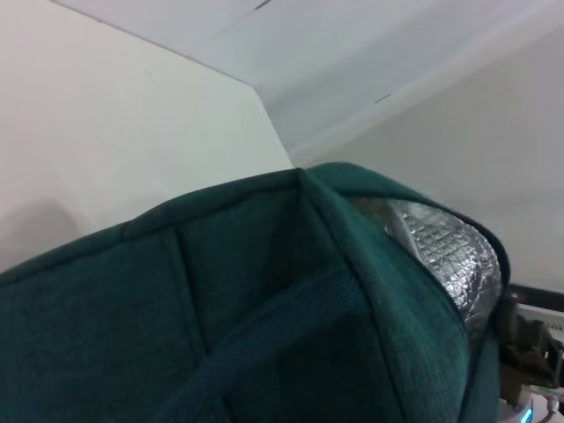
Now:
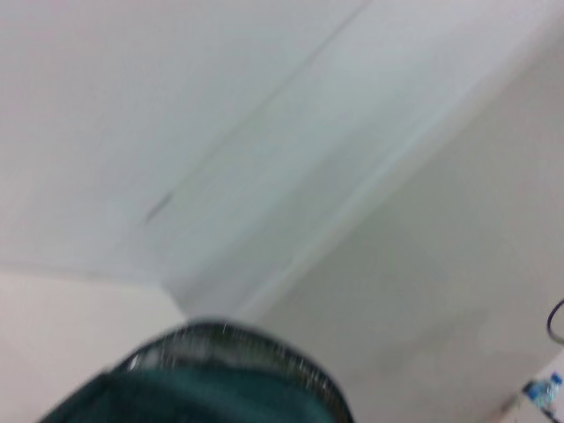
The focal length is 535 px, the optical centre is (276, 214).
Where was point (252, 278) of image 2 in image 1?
[345, 102]
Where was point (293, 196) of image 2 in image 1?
[420, 17]
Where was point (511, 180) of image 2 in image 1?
out of view
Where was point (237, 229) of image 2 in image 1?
[348, 42]
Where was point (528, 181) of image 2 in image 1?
out of view
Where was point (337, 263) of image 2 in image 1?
[435, 109]
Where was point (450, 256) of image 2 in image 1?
[563, 130]
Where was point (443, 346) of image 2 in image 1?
[517, 220]
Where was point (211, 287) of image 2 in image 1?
[302, 101]
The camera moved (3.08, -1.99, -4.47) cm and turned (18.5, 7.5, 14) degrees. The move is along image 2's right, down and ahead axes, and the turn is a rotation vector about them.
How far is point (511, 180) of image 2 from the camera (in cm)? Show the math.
Same point in image 1: out of view, so can't triangulate
Depth ≈ 148.6 cm
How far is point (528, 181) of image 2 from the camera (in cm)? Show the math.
Same point in image 1: out of view, so can't triangulate
Depth ≈ 148.4 cm
